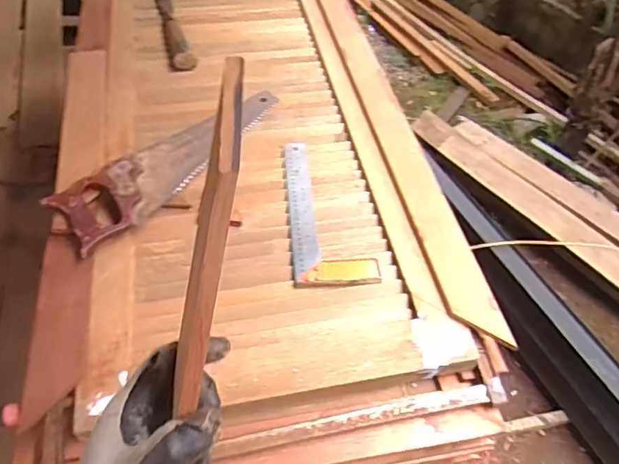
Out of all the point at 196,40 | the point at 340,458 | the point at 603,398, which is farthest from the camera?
the point at 603,398

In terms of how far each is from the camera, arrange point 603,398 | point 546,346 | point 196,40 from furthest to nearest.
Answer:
point 546,346 → point 603,398 → point 196,40

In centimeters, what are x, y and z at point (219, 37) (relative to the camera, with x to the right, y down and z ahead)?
(-19.4, -41.8, 113.2)

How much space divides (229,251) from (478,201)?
2.08 m

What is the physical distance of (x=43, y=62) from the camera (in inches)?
84.97

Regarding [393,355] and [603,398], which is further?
[603,398]

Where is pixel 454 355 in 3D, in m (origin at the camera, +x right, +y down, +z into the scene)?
(0.187, 0.159, 0.673)

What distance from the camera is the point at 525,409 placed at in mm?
2043

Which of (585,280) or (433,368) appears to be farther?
(585,280)

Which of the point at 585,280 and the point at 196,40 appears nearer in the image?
the point at 196,40

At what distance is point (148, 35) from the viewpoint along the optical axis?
111.4cm

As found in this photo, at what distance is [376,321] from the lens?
70.4 cm

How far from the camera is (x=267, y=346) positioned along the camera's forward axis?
2.233 feet

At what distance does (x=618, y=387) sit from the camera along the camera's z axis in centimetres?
178.9

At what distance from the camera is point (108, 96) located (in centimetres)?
96.8

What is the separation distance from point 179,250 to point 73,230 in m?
0.14

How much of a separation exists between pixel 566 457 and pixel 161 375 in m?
1.99

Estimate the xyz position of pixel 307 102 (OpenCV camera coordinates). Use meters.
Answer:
(-0.004, -0.251, 1.019)

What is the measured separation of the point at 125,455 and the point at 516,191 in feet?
8.20

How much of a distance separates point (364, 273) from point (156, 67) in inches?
24.48

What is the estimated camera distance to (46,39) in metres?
2.25

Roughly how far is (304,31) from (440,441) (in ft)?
2.97

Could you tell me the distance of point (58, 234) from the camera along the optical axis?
2.428ft
